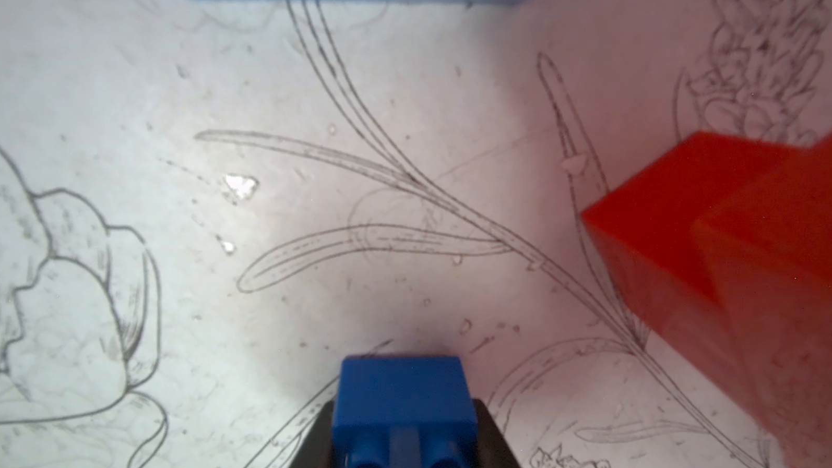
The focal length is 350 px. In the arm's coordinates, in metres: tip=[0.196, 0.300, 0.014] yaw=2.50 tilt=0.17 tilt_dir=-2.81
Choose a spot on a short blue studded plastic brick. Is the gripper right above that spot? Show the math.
Short blue studded plastic brick: at (403, 397)
Going straight down, the gripper lands at: (404, 423)
Offset right in the picture ~ -0.001 m
Offset up in the picture ~ 0.015 m
Picture right, in the arm's axes = (cos(yaw), sin(yaw)) = (cos(2.50), sin(2.50)) = (-0.801, 0.598)
Picture up, in the arm's axes = (-sin(yaw), cos(yaw)) = (-0.598, -0.801)
Move = offset right * picture right + offset up * picture up = -0.001 * (-0.801, 0.598) + 0.015 * (-0.598, -0.801) = (-0.008, -0.013) m
Goal = tip + move = (0.196, 0.300) + (-0.008, -0.013) = (0.188, 0.287) m
Distance to move = sqrt((-0.008)**2 + (-0.013)**2) = 0.015 m
Lined up (within 0.02 m)? 0.015 < 0.02, so yes
